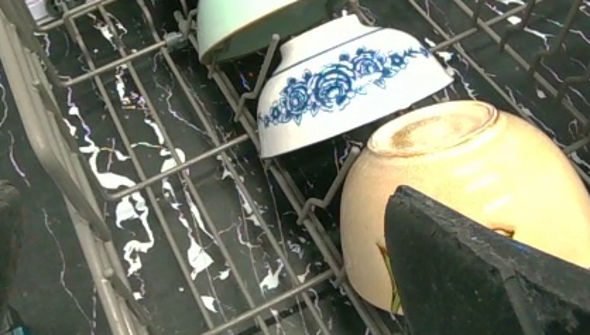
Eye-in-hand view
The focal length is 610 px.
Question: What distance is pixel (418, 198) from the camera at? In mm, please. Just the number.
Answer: 138

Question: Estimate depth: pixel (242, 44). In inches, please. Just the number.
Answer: 14.5

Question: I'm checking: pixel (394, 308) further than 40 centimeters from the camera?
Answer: nope

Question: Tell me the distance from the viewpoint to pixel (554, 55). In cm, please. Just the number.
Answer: 47.7

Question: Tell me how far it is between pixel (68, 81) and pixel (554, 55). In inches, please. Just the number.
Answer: 14.3

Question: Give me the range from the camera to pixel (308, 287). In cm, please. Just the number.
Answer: 38.3

